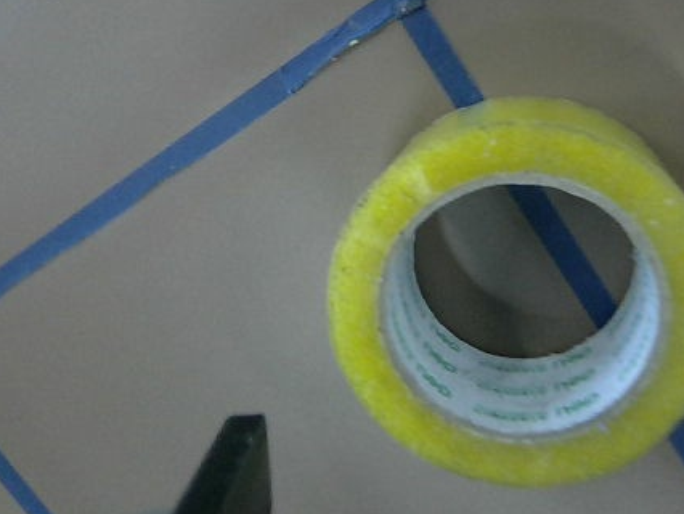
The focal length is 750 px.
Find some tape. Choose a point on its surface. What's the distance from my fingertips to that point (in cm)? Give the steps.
Where the fingertips would meet: pixel (490, 426), depth ~ 16.0 cm
Tape: pixel (562, 418), depth ~ 22.9 cm
Forward = object depth - fingertip depth = 22.9 - 16.0 = 6.9 cm
Right of the fingertips ~ 2.7 cm
Down from the fingertips ~ 2.2 cm
Total distance = sqrt(forward**2 + right**2 + down**2) = sqrt(6.9**2 + 2.7**2 + 2.2**2) = 7.7 cm
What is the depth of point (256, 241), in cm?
26.9
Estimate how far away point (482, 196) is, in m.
0.26
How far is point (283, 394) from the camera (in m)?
0.28
